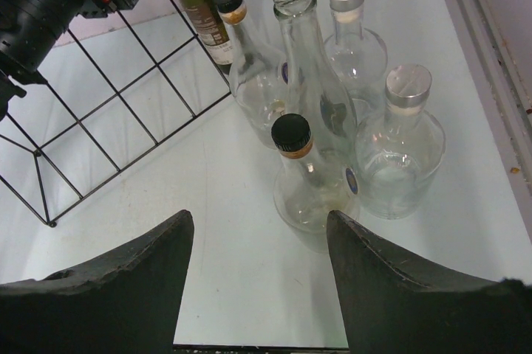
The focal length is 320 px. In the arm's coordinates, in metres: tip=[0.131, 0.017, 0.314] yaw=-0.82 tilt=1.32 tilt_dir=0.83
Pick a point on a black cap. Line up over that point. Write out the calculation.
Black cap: at (290, 130)
Going straight down, the gripper lands at: (329, 283)
Gap right in the picture ≈ 0.007 m (measured parallel to the ground, though from here the point appears left of the landing spot)
Gap up in the picture ≈ 0.079 m
Picture right, in the arm's axes = (cos(yaw), sin(yaw)) = (cos(-0.82), sin(-0.82)) = (0.682, -0.731)
Picture up, in the arm's axes = (-sin(yaw), cos(yaw)) = (0.731, 0.682)
Move = gap right * picture right + gap up * picture up = 0.007 * (0.682, -0.731) + 0.079 * (0.731, 0.682) = (0.063, 0.049) m
New position = tip + move = (0.131, 0.017) + (0.063, 0.049) = (0.194, 0.066) m
Length of the move = sqrt(0.063^2 + 0.049^2) = 0.080 m
Already lined up (within 0.02 m)? 0.080 >= 0.02, so no
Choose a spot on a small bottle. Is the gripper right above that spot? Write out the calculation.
Small bottle: at (316, 182)
Going straight down, the gripper lands at: (329, 283)
Gap right in the picture ≈ 0.015 m (measured parallel to the ground, though from here the point appears left of the landing spot)
Gap up in the picture ≈ 0.067 m
Picture right, in the arm's axes = (cos(yaw), sin(yaw)) = (cos(-0.82), sin(-0.82)) = (0.682, -0.731)
Picture up, in the arm's axes = (-sin(yaw), cos(yaw)) = (0.731, 0.682)
Move = gap right * picture right + gap up * picture up = 0.015 * (0.682, -0.731) + 0.067 * (0.731, 0.682) = (0.059, 0.035) m
New position = tip + move = (0.131, 0.017) + (0.059, 0.035) = (0.190, 0.052) m
Length of the move = sqrt(0.059^2 + 0.035^2) = 0.069 m
Lined up (within 0.02 m)? 0.069 >= 0.02, so no
